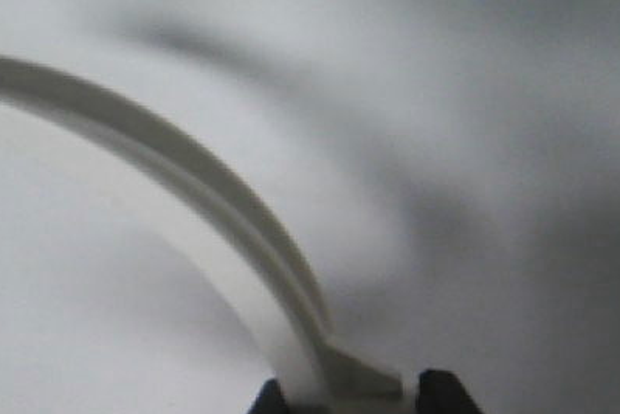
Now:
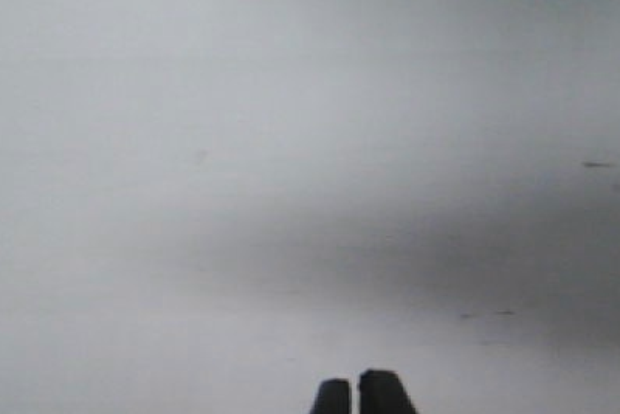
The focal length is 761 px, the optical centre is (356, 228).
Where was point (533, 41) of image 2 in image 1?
out of view
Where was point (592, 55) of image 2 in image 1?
out of view
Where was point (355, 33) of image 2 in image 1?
out of view
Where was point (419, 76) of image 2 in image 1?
out of view
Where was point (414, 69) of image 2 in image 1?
out of view
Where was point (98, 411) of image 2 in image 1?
out of view
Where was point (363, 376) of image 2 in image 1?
on the gripper
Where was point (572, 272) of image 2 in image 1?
out of view
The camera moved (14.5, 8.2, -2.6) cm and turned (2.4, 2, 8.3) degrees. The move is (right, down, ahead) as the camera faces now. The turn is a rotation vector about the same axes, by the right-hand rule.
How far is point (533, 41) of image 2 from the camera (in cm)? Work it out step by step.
Same point in image 1: out of view, so can't triangulate
Estimated depth: about 20.2 cm
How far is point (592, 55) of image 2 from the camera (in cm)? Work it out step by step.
Same point in image 1: out of view, so can't triangulate
Estimated depth: about 20.4 cm
